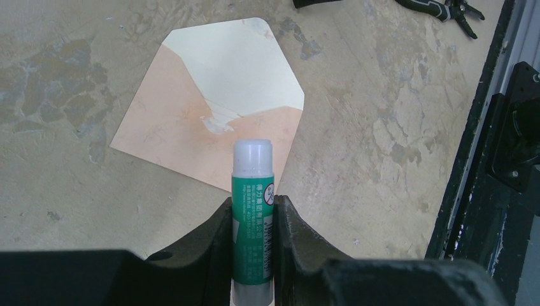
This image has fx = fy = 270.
Input: How far does the surface at column 474, row 141 lie from the point of view of this shot?
Output: I'd estimate 38.7 cm.
Input: Please report the distance between the lens and the surface at column 219, row 190.
Output: 26.9 cm from the camera.
Input: For this image, is the surface at column 231, row 206 less than 6 cm away from the camera? Yes or no?
Output: No.
Input: Q: distance between the surface at column 210, row 132 and the surface at column 474, row 141?
Output: About 36.7 cm apart.
Input: Farther one, the surface at column 210, row 132 or the surface at column 235, row 173?
Output: That's the surface at column 210, row 132.
Input: The surface at column 295, row 249 vs the surface at column 348, row 146: is the first one nearer the camera? Yes or no?
Output: Yes.
Input: how far is it the surface at column 295, row 249 to the surface at column 219, row 190
Output: Around 20.0 cm, point to point.
